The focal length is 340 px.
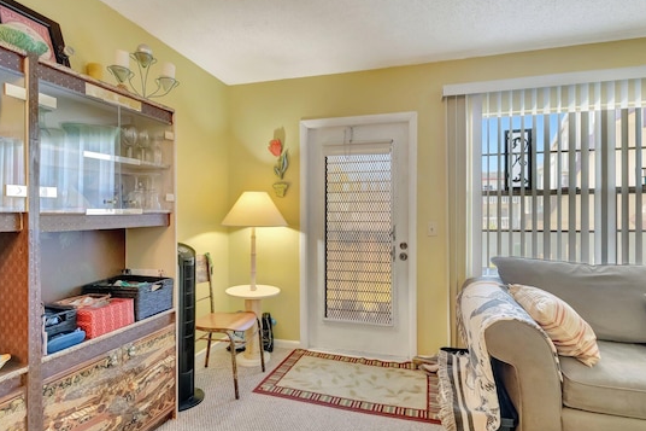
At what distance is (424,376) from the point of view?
253 cm

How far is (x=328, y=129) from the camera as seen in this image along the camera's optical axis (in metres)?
3.04

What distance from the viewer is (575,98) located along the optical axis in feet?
8.02

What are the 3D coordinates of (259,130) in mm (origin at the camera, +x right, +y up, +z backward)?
(-576, 772, -3179)

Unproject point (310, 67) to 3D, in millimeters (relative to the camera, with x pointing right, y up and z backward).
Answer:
(-102, 1235, -2887)

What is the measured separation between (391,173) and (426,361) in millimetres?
1533

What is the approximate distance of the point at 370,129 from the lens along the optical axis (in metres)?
2.93

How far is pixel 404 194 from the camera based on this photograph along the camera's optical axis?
2.83m

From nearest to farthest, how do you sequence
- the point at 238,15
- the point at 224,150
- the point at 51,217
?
the point at 51,217, the point at 238,15, the point at 224,150

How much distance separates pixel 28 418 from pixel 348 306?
2141 mm

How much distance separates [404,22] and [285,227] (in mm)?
1818

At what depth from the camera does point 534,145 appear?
2522 millimetres

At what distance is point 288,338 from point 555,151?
2637 mm

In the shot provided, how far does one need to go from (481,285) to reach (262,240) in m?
1.87

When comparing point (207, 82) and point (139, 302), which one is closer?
point (139, 302)

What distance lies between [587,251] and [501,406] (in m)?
1.36

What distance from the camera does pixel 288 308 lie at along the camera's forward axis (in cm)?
311

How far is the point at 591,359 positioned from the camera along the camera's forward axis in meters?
1.62

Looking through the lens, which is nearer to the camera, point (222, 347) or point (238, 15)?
point (238, 15)

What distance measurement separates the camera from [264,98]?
3165 millimetres

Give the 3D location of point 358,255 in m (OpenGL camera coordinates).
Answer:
(0.31, -0.35, -2.95)

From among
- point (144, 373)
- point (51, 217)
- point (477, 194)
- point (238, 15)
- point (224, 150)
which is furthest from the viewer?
point (224, 150)

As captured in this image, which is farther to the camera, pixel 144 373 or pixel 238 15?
pixel 238 15
